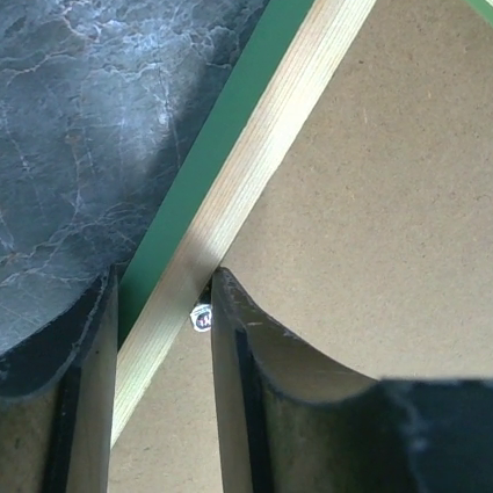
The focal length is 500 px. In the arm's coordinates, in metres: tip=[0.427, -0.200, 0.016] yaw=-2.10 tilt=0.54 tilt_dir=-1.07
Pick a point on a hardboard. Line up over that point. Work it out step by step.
Hardboard: at (442, 248)
Spot straight below the gripper: (166, 278)
Error right in the image ≈ 0.104 m
Error up in the image ≈ -0.006 m (as if seen from straight overhead; perspective puts the point's pixel above the landing spot)
Image right, in the arm's axes = (cos(yaw), sin(yaw)) = (cos(-2.10), sin(-2.10)) = (-0.505, -0.863)
Image up, in the arm's axes = (-sin(yaw), cos(yaw)) = (0.863, -0.505)
Move = error right × image right + error up × image up = 0.104 × (-0.505, -0.863) + (-0.006) × (0.863, -0.505) = (-0.058, -0.087) m
Goal = tip + move = (0.427, -0.200) + (-0.058, -0.087) = (0.369, -0.287) m
Distance to move = √((-0.058)² + (-0.087)²) = 0.105 m
Lined up before moving (within 0.02 m)? 0.105 ≥ 0.02, so no
